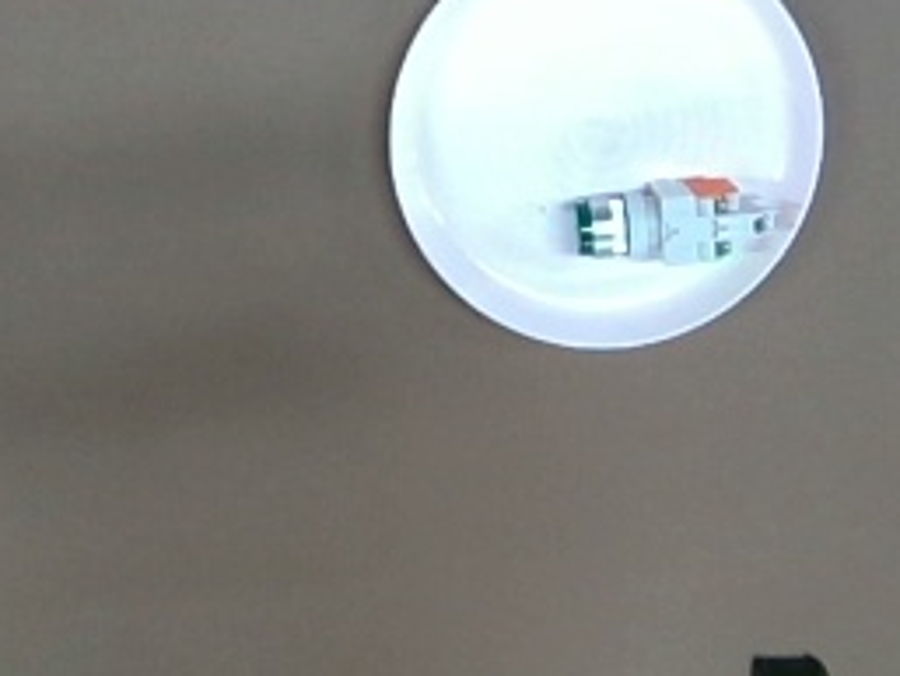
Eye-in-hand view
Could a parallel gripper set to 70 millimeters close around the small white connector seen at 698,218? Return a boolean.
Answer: True
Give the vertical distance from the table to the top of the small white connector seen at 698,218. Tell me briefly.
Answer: Its top is 41 millimeters up.
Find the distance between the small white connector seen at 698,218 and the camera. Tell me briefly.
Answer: 564 millimeters or so.
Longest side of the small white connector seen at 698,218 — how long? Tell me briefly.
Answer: Somewhere around 96 millimeters.
